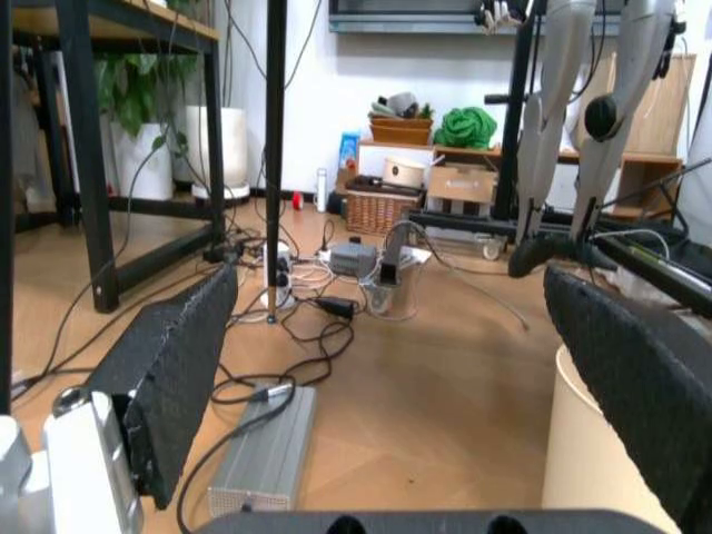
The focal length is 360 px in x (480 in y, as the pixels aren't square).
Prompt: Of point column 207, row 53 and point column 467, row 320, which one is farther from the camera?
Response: point column 207, row 53

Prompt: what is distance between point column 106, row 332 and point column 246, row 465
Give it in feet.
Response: about 2.4 ft

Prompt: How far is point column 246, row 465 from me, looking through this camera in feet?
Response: about 2.1 ft

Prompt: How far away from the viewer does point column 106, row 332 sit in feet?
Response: about 3.5 ft

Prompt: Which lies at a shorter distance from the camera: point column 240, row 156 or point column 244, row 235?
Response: point column 244, row 235

